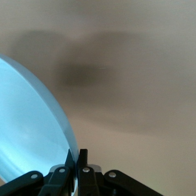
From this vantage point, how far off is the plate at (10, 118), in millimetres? Approximately 192 millimetres.
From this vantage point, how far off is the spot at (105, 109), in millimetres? Approximately 331 millimetres.
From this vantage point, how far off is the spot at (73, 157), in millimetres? Approximately 136 millimetres.
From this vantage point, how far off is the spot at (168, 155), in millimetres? Approximately 365 millimetres.
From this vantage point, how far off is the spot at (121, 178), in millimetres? Approximately 104 millimetres.
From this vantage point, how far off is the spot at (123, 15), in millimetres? Approximately 226 millimetres.
